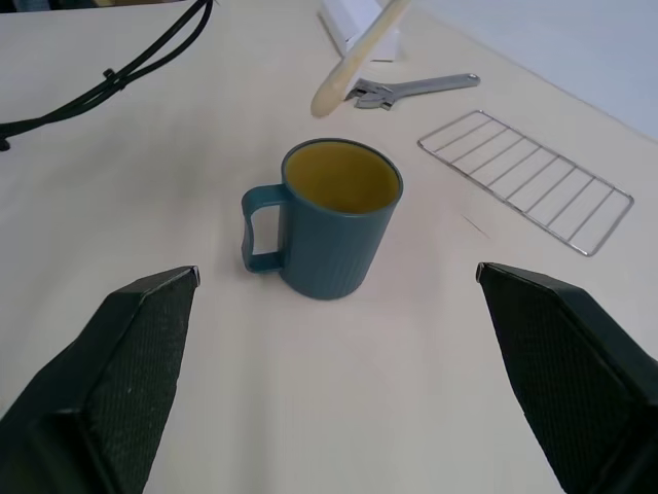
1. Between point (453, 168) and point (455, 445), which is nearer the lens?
point (455, 445)
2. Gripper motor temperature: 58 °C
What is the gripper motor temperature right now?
The gripper motor temperature is 58 °C.
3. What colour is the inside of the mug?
Mustard yellow
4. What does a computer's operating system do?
It manages the computer's hardware and lets other programs run on it.
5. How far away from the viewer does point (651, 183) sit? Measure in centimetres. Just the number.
48.5
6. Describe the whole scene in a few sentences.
A mug with a handle stands on a pale tabletop, between the two dark jaws of a gripper. Behind it are an adjustable wrench, a small metal wire rack, a white box-like object and a pale stick with a rounded end. Some black cables come in from the upper left.
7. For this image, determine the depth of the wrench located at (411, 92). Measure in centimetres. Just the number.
55.3
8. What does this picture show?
It shows a gripper's view of a mug on a light table, with a wrench, a wire rack and a few other items around it.
